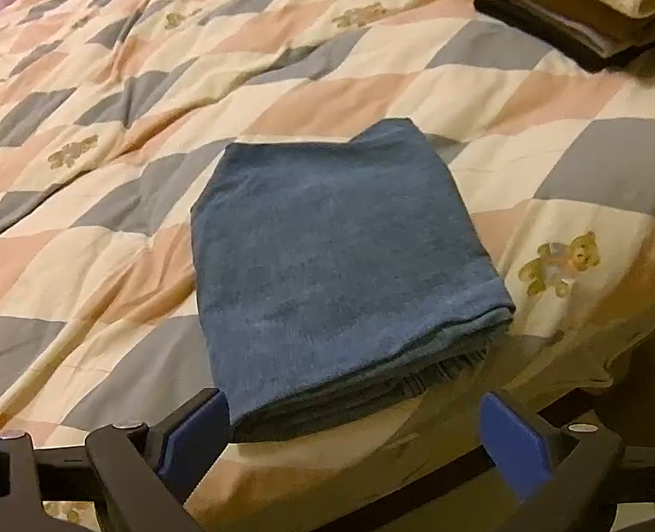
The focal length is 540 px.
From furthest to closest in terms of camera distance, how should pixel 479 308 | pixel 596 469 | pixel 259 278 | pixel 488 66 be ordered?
pixel 488 66 → pixel 259 278 → pixel 479 308 → pixel 596 469

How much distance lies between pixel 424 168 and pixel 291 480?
288mm

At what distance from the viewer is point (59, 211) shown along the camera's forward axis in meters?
0.626

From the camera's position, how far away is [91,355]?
487 mm

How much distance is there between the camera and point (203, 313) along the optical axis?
1.487ft

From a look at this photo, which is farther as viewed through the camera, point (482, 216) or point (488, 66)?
point (488, 66)

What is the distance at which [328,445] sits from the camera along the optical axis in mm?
426

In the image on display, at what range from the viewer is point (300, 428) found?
417 millimetres

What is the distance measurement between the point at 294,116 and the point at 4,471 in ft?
1.896

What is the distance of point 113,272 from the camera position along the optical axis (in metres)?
0.539

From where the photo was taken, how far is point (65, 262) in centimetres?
55.7

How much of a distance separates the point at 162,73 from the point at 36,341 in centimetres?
46.7

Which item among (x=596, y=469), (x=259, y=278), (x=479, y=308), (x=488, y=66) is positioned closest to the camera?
(x=596, y=469)

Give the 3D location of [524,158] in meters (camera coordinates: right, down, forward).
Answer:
(0.190, -0.105, 0.499)

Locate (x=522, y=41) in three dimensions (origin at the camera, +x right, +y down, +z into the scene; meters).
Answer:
(0.253, -0.297, 0.642)

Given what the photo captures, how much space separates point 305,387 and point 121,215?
0.340m

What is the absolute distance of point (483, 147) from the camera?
54.6 cm

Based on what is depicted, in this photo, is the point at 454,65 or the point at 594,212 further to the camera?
the point at 454,65

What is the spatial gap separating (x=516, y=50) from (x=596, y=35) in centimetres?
10.8

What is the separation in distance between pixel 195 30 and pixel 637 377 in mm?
1016

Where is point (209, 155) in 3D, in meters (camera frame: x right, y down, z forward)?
(-0.134, -0.126, 0.604)

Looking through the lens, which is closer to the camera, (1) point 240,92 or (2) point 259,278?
(2) point 259,278

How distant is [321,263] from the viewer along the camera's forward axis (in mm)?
443
